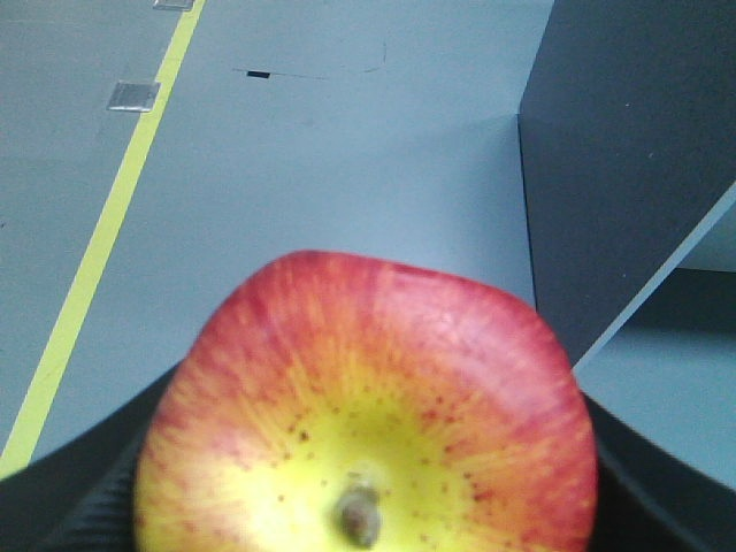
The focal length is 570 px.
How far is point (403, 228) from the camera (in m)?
1.326
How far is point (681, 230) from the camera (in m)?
0.687
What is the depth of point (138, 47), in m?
1.665
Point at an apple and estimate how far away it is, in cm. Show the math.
Location: (361, 403)
Edges: (161, 401), (582, 401)
Size in the image = 582 - 161 = 421 px
Physical size ~ 6.4 cm
Depth = focal length * physical size / size in the image = 570 * 6.4 / 421 = 8.7 cm
